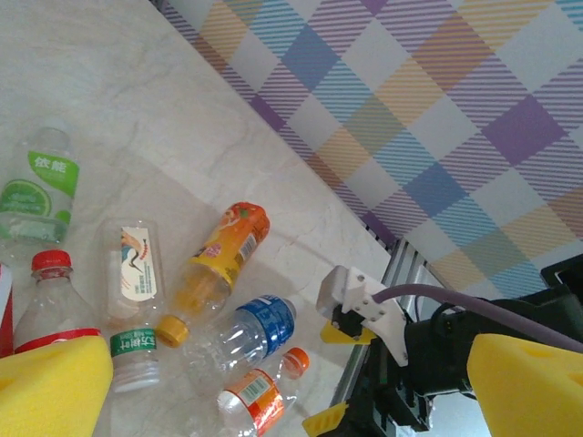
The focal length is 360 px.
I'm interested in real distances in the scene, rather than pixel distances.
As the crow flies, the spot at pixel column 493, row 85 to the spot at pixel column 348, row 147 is 10.6in.
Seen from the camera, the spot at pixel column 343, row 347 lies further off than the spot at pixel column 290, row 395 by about 4.3in.
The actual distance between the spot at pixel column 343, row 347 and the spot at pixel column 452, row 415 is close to 9.3in.
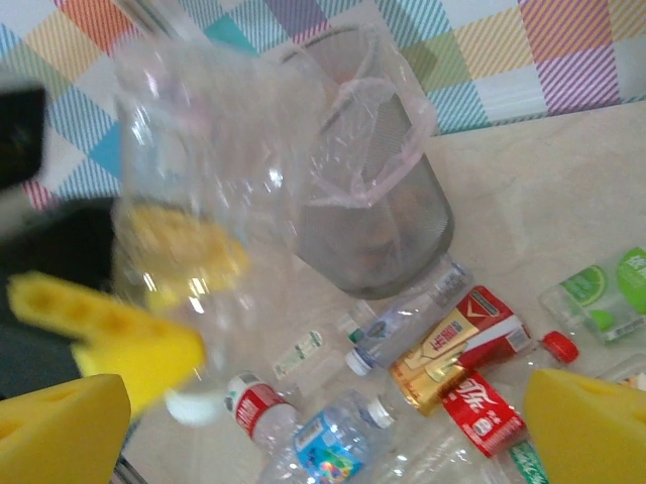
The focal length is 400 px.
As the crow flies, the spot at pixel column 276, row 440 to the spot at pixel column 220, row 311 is 14.9in.
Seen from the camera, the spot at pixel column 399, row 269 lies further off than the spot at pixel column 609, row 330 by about 6.7in.
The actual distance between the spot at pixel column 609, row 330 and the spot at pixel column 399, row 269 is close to 9.1in.
